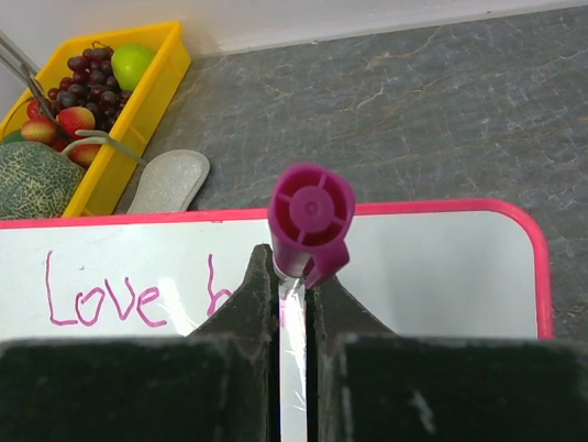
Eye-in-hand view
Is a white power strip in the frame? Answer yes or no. No.
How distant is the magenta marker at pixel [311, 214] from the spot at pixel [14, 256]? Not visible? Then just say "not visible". About 28.5 centimeters.
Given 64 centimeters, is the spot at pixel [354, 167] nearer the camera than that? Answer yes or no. Yes.
